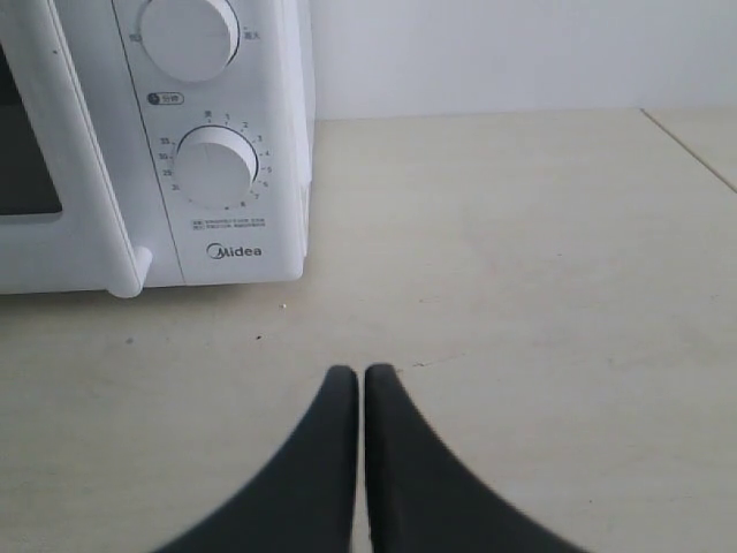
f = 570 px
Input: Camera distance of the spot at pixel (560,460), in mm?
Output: 296 millimetres
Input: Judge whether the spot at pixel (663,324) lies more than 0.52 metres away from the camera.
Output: no
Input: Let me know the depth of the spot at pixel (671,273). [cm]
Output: 42.0 centimetres
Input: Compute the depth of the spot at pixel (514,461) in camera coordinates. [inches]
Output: 11.6 inches
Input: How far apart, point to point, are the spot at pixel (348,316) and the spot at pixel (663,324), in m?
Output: 0.209 metres
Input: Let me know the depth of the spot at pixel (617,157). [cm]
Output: 57.7 centimetres
